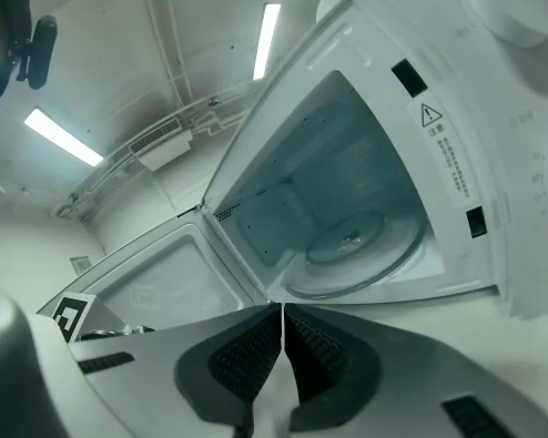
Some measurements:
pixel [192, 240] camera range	27.4cm.
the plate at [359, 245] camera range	24.0cm.
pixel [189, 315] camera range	23.6cm.
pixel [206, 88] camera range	253.7cm.
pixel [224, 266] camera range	28.3cm.
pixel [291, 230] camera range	41.4cm.
